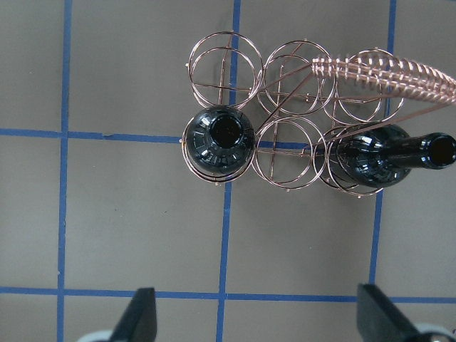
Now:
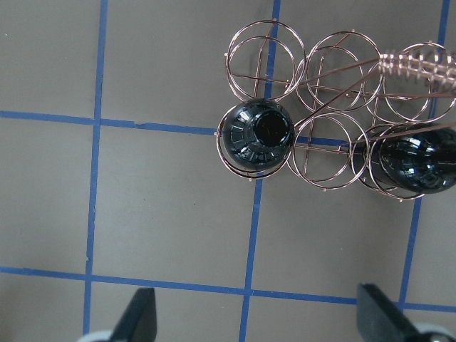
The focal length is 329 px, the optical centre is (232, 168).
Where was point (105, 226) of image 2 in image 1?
[76, 239]
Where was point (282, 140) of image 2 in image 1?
[237, 141]
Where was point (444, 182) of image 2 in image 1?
[396, 175]
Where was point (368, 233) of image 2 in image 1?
[335, 231]
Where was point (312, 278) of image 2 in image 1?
[284, 278]
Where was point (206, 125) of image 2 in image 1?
[173, 133]
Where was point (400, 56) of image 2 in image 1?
[330, 60]
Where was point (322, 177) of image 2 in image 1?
[287, 178]
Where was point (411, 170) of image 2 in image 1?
[365, 166]
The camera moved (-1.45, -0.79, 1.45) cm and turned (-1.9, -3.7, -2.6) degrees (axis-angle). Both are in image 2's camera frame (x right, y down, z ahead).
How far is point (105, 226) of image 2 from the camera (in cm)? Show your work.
Same point in image 1: (76, 239)
Lens distortion: small
Without the rotation = (76, 239) rotated by (1.9, 3.7, 2.6) degrees = (99, 219)
Parallax in y = 219 - 226 = -7 px, too small to triangulate
Depth by eye ≈ 49.7 cm
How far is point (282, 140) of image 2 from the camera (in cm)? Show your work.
Same point in image 1: (237, 141)
Lens distortion: small
Without the rotation = (237, 141) rotated by (1.9, 3.7, 2.6) degrees = (260, 131)
Parallax in x = 260 - 282 = -22 px
Pixels from centre = 260 - 232 = 28 px
Depth = (focal length * move right - pixels from centre * move ahead) / parallax = (329 * (-1.45) - 28 * 1.45) / (-22) = (-477.05 - 40.6) / (-22) = -517.65 / (-22) = 23.5 cm
